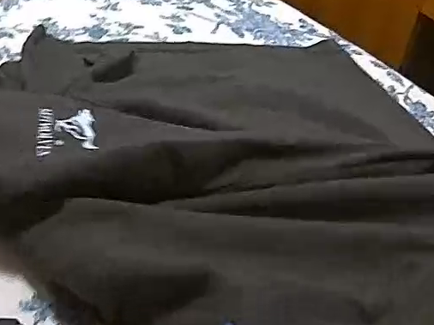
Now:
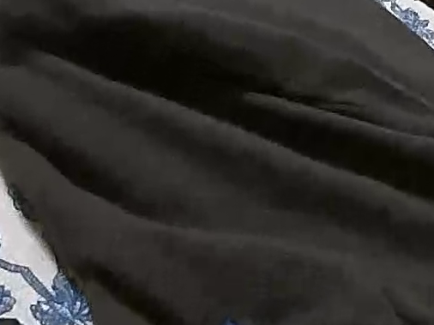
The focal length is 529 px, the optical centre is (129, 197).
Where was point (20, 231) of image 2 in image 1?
hidden
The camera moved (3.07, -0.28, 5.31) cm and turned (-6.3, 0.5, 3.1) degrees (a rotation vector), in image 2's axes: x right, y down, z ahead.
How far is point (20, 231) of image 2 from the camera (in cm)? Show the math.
Same point in image 1: hidden, so can't triangulate
Estimated depth ≈ 15.4 cm
